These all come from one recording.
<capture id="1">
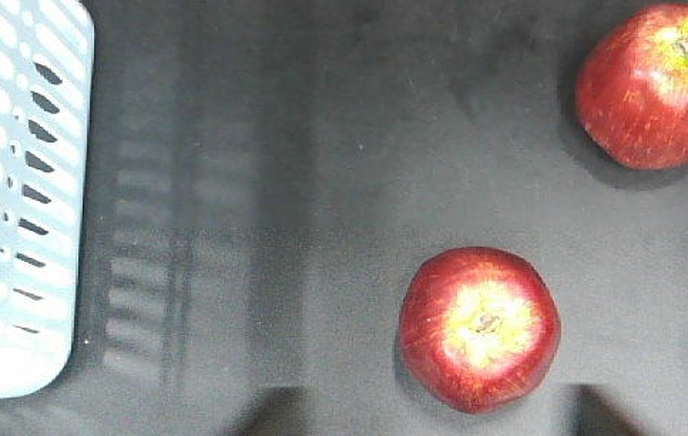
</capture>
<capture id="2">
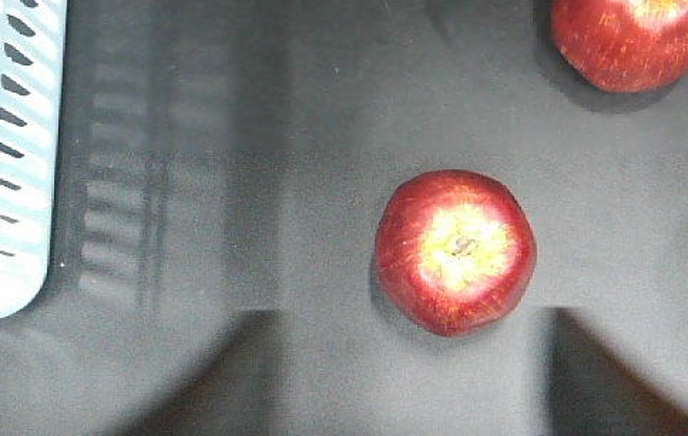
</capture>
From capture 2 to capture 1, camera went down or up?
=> up
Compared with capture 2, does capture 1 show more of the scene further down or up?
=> up
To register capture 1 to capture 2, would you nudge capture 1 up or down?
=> up
